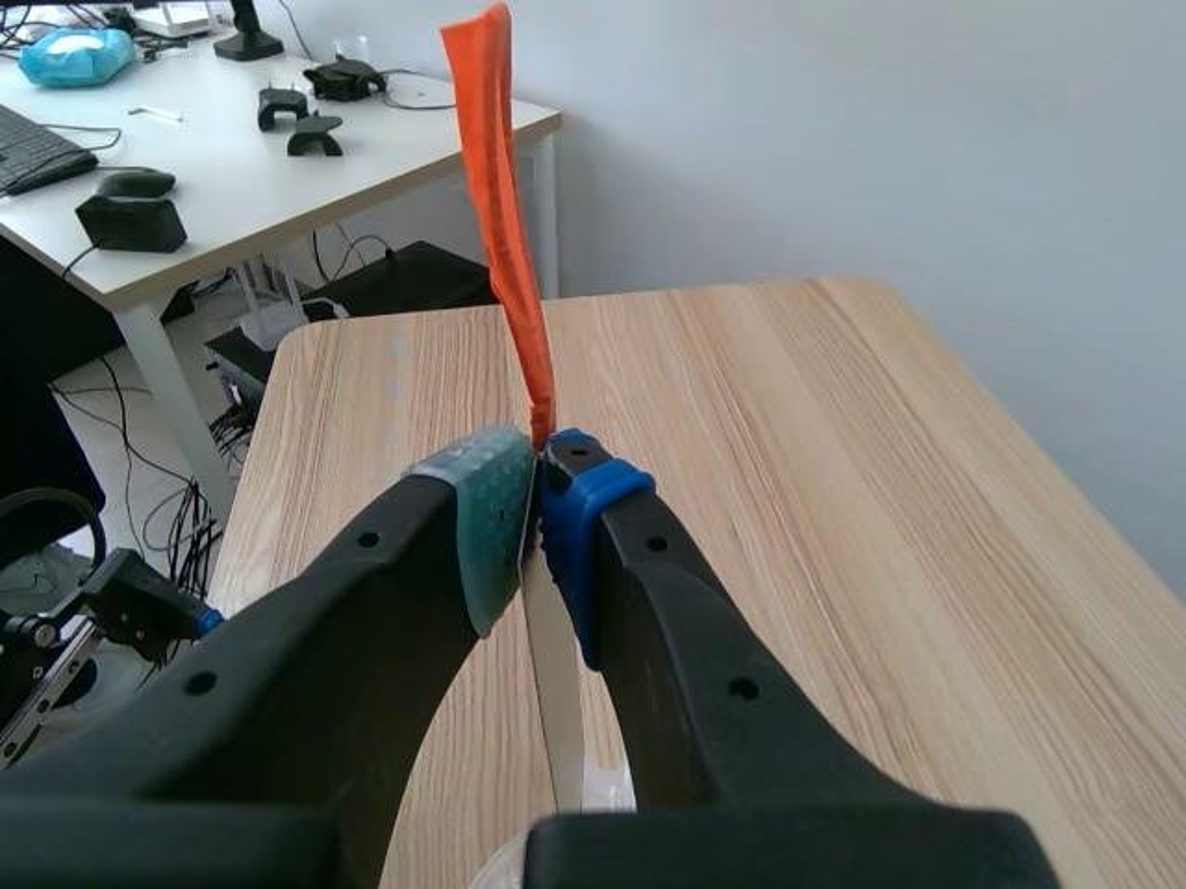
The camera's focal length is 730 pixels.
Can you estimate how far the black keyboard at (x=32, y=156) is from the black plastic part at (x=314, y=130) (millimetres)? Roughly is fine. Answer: 356 millimetres
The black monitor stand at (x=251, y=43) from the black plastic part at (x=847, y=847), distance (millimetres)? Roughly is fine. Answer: 1679 millimetres
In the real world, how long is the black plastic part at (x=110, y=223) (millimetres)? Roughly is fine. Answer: 105 millimetres
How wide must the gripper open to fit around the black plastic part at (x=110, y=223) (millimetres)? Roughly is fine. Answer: 58 millimetres
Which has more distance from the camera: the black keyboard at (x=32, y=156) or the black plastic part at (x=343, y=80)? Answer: The black plastic part
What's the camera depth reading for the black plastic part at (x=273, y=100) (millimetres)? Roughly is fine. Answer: 1073 millimetres
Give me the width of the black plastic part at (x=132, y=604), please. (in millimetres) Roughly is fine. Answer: 50 millimetres
